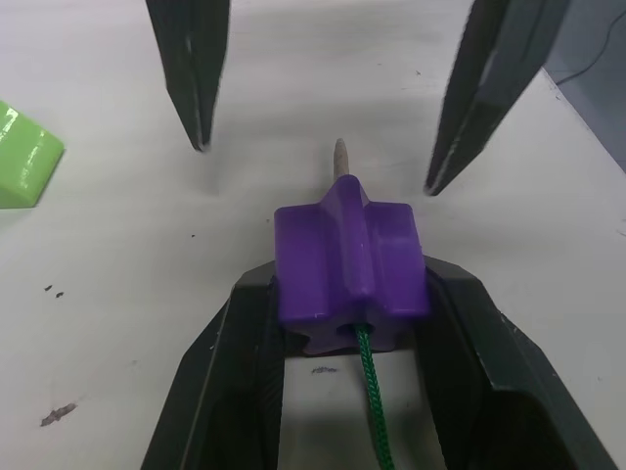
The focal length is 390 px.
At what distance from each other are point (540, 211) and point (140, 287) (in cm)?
11.8

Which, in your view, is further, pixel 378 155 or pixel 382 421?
pixel 378 155

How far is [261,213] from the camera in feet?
0.390

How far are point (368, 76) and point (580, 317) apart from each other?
0.383ft

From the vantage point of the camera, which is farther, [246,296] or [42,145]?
[42,145]

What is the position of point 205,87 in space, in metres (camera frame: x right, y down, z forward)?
(-0.027, -0.036, 0.095)

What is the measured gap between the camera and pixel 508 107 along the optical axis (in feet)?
0.260

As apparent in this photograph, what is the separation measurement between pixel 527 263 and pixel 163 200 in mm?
110

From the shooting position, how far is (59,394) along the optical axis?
0.091 metres

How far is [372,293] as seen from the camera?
0.228 feet

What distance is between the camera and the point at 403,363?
9.0 centimetres

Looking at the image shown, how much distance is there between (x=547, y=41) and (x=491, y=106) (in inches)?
0.56

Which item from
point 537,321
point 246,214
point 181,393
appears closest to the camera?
point 181,393

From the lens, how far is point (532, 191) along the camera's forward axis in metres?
0.119

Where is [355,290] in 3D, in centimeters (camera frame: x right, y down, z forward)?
(0.8, 1.0, 7.0)

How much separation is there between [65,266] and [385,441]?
0.327 feet

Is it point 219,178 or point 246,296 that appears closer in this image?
point 246,296

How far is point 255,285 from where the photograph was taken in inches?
3.05

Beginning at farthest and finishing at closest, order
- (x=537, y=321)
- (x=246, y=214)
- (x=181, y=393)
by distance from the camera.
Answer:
(x=246, y=214) > (x=537, y=321) > (x=181, y=393)

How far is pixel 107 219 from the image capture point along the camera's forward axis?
0.122 metres

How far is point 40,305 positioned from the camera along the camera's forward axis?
0.344ft

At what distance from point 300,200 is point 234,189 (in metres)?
0.022

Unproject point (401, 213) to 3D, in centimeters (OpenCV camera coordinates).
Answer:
(1.9, -0.4, 8.4)
